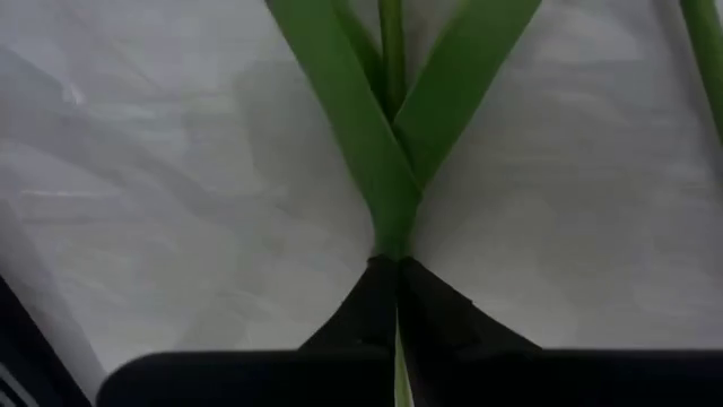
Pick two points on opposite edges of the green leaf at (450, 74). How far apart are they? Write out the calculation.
Real span ≈ 1.3 cm
Opposite edges: (428, 61), (482, 94)
Span in pixels = sqrt((482 - 428)^2 + (94 - 61)^2) = 63 px
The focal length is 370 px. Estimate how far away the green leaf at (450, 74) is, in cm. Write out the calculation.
Distance from the camera = focal length * real span / span in pixels = 370 * 1.3 / 63 = 7.6 cm
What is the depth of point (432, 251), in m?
0.10
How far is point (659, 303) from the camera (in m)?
0.10
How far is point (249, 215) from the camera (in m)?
0.10
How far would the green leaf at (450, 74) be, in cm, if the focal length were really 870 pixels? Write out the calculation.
Distance from the camera = focal length * real span / span in pixels = 870 * 1.3 / 63 = 18.0 cm
